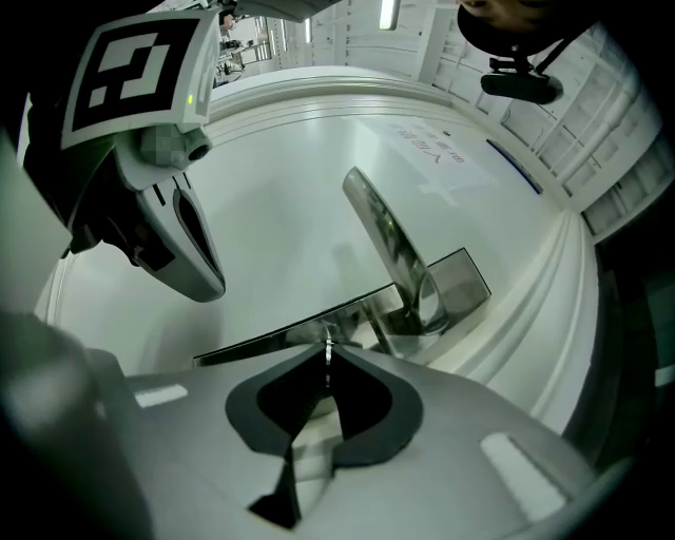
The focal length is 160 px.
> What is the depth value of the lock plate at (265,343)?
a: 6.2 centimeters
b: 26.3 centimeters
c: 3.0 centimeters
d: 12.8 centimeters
d
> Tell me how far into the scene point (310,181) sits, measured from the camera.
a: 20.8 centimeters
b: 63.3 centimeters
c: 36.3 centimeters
a
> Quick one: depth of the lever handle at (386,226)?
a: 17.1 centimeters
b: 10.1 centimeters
b
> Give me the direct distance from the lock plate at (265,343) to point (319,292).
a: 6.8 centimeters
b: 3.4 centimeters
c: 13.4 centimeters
a
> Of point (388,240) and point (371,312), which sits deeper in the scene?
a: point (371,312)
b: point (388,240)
a
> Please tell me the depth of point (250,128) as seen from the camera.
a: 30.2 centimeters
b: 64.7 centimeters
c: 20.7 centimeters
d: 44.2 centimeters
a
